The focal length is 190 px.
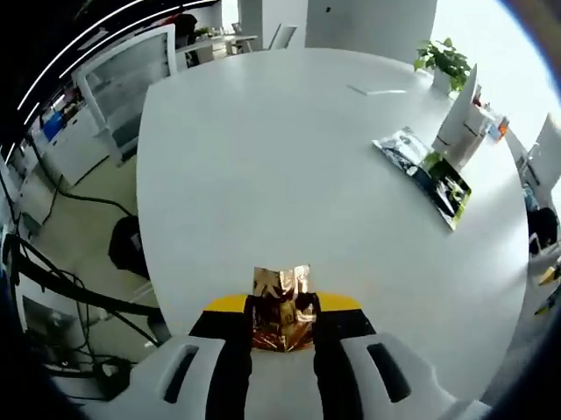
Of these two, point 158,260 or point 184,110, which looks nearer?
point 158,260

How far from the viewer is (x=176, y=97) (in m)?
0.318

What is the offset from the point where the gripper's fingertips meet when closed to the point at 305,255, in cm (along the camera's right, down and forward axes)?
(1.9, -1.5, 1.7)

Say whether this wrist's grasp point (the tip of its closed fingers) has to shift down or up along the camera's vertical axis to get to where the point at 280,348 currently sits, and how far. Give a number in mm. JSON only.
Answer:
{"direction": "down", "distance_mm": 28}

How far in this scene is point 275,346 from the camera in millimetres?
84

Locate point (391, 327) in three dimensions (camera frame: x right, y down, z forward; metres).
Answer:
(0.085, 0.094, 0.108)

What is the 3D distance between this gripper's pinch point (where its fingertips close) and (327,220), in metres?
0.066

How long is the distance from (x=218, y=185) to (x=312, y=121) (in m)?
0.159

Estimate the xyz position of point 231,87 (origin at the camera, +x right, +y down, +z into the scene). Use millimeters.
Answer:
(-110, -255, 317)

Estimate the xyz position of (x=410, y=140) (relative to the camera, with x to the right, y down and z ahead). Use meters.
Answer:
(0.198, -0.109, 0.227)

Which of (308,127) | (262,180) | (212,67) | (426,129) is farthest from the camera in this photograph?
(212,67)

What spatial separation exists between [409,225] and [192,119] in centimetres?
33.3

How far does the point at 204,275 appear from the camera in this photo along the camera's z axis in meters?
0.131

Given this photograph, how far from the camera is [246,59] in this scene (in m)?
0.491

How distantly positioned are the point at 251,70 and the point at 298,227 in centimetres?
46.7

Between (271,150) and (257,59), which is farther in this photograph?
(257,59)

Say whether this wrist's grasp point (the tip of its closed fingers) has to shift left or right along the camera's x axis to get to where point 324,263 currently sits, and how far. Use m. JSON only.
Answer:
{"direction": "right", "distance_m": 0.034}

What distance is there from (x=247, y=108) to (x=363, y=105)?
0.686ft

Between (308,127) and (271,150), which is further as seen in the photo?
(308,127)

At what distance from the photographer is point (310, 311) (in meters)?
0.094

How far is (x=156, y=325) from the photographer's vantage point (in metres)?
0.582

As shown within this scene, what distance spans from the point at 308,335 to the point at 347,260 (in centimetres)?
7.1

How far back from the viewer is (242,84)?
326mm

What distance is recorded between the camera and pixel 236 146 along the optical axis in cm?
20.8

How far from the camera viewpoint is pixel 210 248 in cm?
14.3

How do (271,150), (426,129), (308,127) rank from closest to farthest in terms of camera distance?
(271,150) → (308,127) → (426,129)

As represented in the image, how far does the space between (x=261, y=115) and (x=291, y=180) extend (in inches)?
5.33
